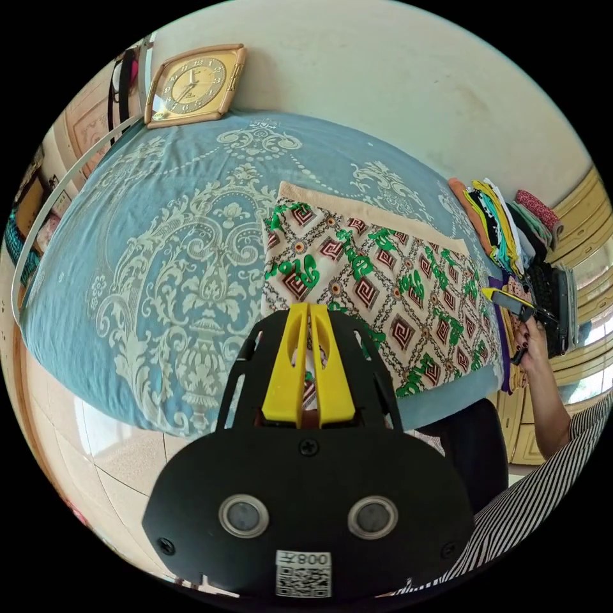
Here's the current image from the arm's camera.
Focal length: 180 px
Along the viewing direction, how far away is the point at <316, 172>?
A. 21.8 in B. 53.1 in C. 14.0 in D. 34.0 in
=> C
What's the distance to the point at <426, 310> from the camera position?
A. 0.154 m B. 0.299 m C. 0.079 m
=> B
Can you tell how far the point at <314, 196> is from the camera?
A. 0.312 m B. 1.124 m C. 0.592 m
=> A
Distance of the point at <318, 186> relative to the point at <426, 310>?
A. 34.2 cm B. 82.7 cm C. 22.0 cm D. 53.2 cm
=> A
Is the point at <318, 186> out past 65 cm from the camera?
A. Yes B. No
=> B
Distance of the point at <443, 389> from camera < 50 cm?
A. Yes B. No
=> A
